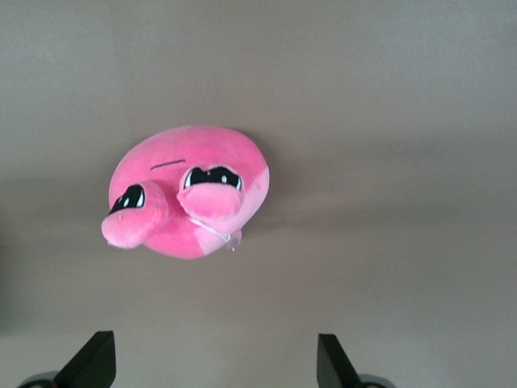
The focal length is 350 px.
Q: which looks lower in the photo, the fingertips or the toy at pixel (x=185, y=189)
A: The fingertips.
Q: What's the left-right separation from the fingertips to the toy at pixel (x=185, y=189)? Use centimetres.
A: Left by 3.5 cm.
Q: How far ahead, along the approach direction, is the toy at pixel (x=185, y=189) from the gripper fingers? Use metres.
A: 0.127 m.
